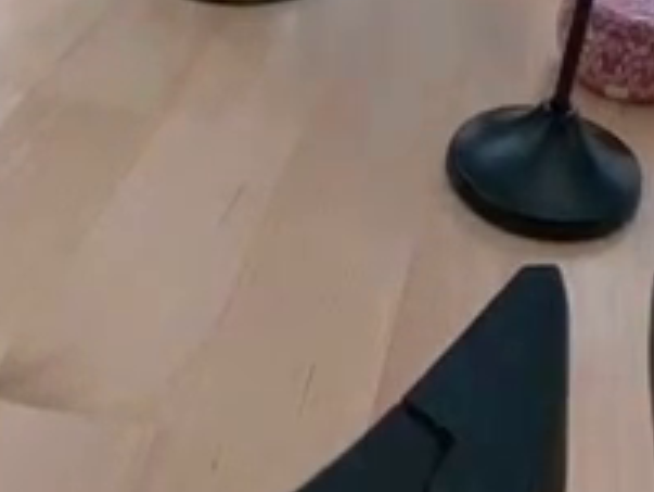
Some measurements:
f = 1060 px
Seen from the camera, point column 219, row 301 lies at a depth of 31.4 centimeters.
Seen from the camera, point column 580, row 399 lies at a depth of 29.2 centimeters.
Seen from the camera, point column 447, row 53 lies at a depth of 42.7 centimeters.
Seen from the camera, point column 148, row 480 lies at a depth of 26.8 centimeters.
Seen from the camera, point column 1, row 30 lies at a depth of 41.5 centimeters.
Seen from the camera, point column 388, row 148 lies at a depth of 37.4 centimeters.
